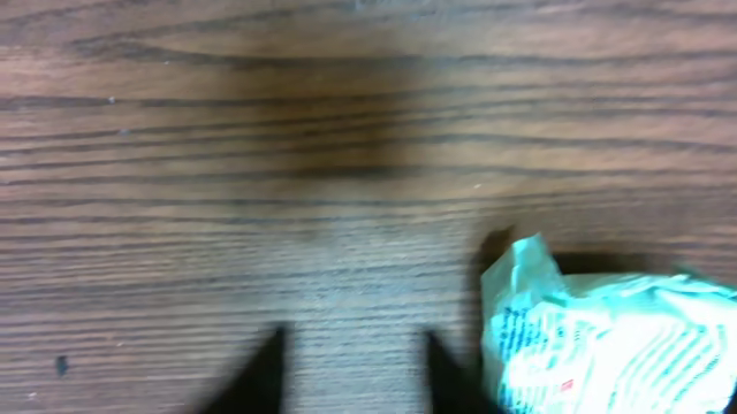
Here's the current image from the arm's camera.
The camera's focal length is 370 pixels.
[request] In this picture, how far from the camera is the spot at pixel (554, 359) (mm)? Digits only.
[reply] 93
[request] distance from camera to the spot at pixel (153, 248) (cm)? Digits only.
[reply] 11.9
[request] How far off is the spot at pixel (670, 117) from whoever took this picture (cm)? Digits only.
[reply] 11.0
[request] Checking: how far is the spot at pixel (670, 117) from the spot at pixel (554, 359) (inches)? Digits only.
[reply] 3.1
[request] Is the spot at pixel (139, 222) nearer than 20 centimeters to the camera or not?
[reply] yes
